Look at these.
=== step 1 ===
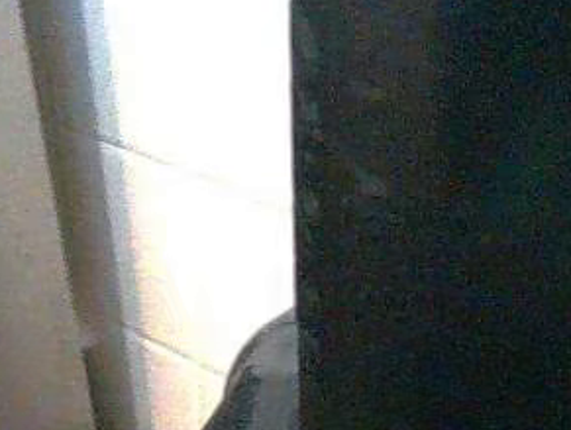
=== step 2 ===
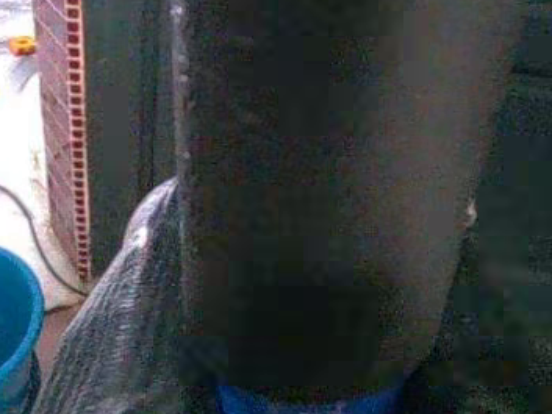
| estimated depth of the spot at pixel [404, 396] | 2.6 inches. |
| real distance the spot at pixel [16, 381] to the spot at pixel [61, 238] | 18.3 inches. |
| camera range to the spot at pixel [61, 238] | 45.3 inches. |
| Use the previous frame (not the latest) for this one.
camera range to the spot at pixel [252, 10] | 24.6 inches. |
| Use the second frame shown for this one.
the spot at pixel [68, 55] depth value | 31.7 inches. |
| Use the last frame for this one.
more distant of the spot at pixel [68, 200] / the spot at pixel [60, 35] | The spot at pixel [68, 200]. |
